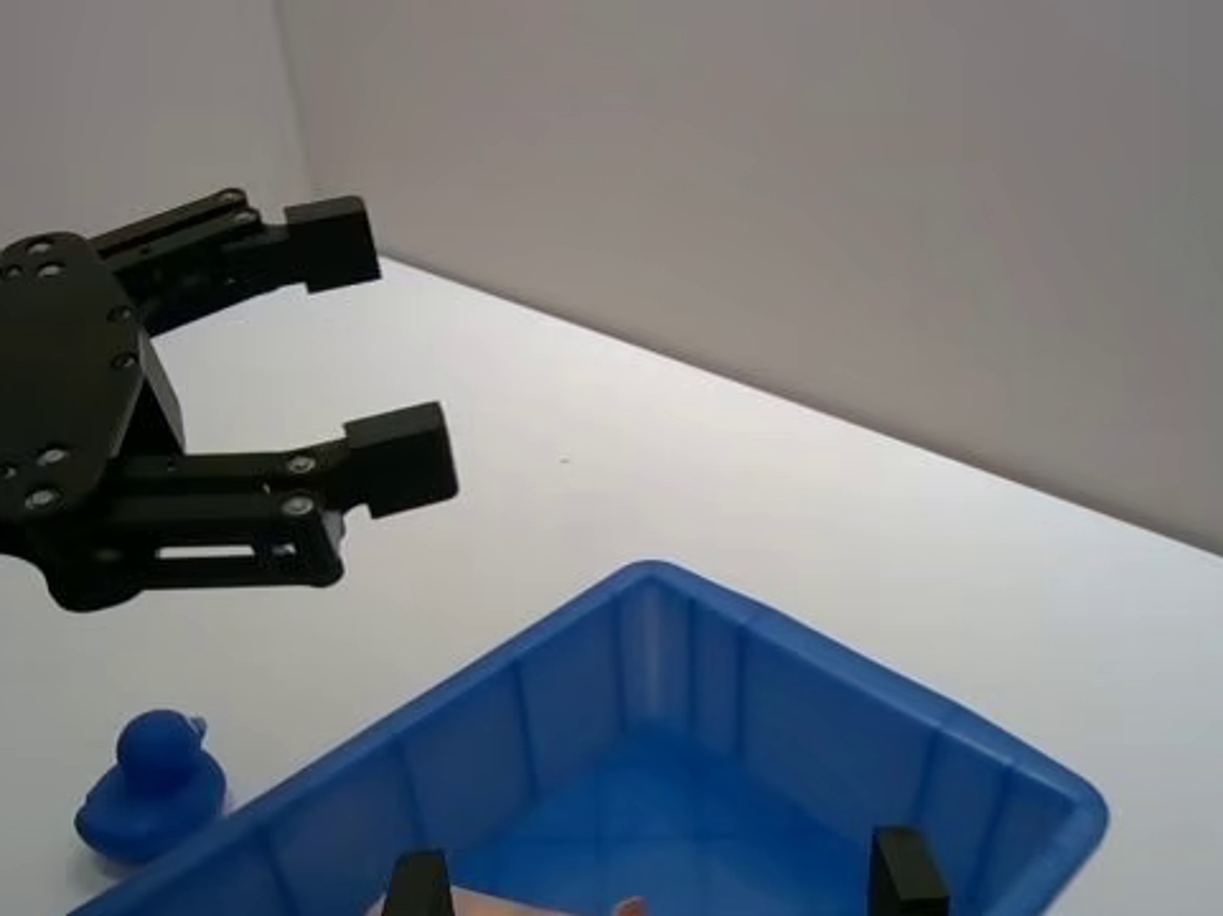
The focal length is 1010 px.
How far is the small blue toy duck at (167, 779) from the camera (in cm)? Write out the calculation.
Physical size ≈ 5.4 cm
Edge pixels: (120, 866), (200, 719)
Size in the image = sqrt((200 - 120)^2 + (866 - 719)^2) = 167 px
Distance = focal length * physical size / size in the image = 1010 * 5.4 / 167 = 32.7 cm
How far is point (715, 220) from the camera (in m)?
0.587
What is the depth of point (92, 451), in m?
0.170
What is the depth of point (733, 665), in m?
0.348
